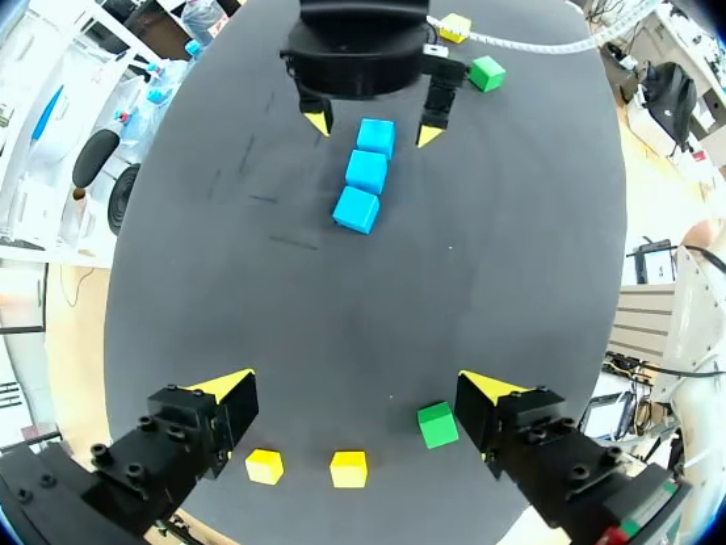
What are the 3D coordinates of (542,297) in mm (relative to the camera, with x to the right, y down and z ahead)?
(178, 24, 231)

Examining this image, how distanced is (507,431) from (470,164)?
249 millimetres

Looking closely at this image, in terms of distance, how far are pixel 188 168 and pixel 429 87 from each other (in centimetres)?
30.4

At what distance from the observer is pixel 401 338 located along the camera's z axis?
24.7 centimetres

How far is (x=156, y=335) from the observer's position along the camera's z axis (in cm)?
28.3

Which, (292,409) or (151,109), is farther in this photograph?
(151,109)

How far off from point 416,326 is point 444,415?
3.39 inches

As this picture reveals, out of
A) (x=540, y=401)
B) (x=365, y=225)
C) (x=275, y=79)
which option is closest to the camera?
(x=540, y=401)

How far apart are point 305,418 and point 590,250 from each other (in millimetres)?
355

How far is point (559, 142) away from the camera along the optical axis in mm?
236

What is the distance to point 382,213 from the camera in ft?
0.842

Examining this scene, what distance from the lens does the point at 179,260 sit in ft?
0.930

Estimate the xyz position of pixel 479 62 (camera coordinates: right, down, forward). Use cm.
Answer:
(13.3, -23.5, 22.2)

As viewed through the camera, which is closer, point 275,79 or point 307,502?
point 307,502

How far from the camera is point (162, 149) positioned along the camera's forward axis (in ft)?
0.989

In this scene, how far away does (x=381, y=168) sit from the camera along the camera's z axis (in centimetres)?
23.1

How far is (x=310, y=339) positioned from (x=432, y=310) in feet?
0.389

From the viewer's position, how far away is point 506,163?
0.243 metres

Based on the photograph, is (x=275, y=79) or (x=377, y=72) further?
(x=275, y=79)

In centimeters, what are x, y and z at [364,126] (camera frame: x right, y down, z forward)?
(0.2, -13.7, 23.4)

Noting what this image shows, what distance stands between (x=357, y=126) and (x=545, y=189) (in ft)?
0.693

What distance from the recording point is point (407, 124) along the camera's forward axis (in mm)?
259

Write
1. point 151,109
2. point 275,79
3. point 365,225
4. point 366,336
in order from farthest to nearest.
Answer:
1. point 151,109
2. point 275,79
3. point 366,336
4. point 365,225
